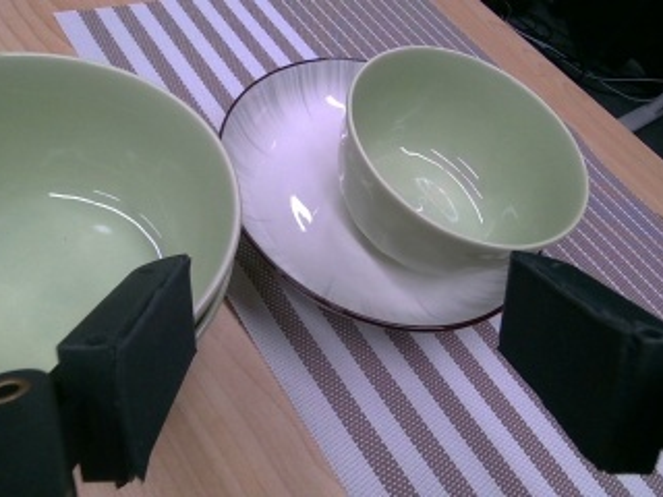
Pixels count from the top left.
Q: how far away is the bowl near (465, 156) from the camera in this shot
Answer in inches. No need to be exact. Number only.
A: 11
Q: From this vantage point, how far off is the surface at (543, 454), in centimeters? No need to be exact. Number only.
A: 22
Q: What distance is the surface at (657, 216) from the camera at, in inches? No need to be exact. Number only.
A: 13
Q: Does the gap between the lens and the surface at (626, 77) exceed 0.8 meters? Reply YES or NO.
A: YES
